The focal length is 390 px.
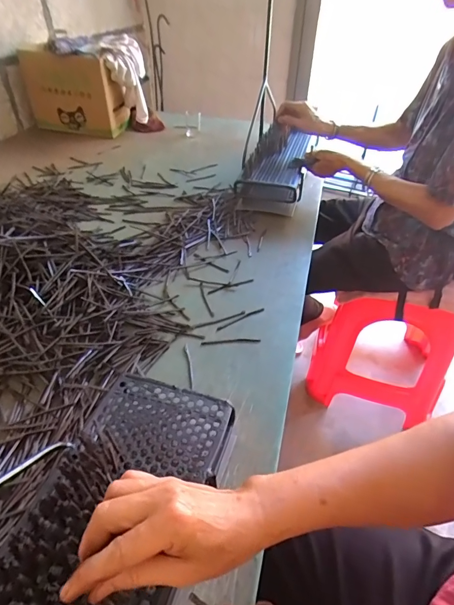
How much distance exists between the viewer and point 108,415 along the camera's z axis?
429 millimetres

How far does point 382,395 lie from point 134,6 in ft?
7.219

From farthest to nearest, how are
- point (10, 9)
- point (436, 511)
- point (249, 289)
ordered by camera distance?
point (10, 9)
point (249, 289)
point (436, 511)

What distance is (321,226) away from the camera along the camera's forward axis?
3.751ft

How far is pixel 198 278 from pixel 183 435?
1.270 ft

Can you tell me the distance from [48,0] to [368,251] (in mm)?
1476

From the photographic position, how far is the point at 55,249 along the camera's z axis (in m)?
0.702

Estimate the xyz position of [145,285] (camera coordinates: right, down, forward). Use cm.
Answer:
(-15.3, -3.2, 72.7)

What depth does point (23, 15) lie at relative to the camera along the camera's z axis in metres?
1.302

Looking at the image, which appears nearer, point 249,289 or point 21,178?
point 249,289

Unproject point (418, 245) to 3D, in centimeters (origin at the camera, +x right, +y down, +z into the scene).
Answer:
(44.0, -13.0, 87.4)

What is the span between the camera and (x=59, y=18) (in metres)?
1.475

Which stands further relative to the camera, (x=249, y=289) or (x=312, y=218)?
(x=312, y=218)

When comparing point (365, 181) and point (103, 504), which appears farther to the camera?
point (365, 181)

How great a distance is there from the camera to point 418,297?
0.957m

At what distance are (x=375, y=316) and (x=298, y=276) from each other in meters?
0.372

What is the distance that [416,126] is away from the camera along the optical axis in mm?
925

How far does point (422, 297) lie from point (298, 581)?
73.4 centimetres

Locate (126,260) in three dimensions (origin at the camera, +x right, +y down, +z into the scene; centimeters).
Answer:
(-19.7, -8.2, 75.8)

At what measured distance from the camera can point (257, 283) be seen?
75.4cm

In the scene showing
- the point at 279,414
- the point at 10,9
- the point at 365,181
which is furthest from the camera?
the point at 10,9

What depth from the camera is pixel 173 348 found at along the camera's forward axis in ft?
2.001

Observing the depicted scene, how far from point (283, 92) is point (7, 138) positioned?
5.820 feet
